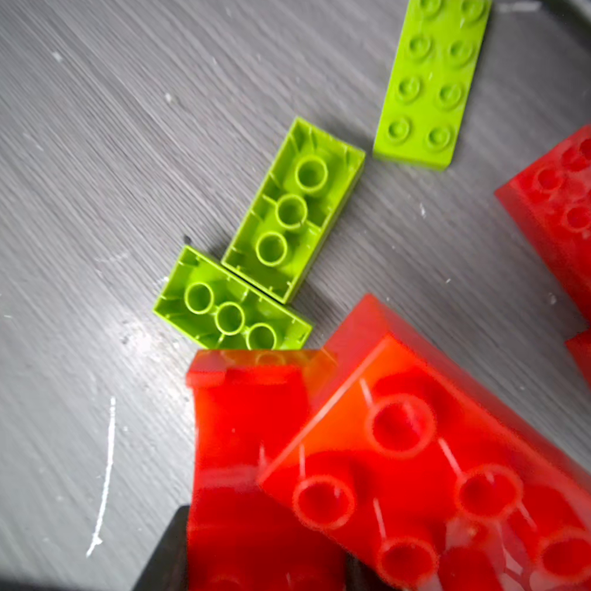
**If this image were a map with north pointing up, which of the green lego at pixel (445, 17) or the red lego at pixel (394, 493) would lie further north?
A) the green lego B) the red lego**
A

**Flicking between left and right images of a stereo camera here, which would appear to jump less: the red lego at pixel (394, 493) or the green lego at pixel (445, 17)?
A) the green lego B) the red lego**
A

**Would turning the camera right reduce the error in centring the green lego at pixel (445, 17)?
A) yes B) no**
A

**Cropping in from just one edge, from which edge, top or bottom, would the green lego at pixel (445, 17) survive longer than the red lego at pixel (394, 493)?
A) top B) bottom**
B

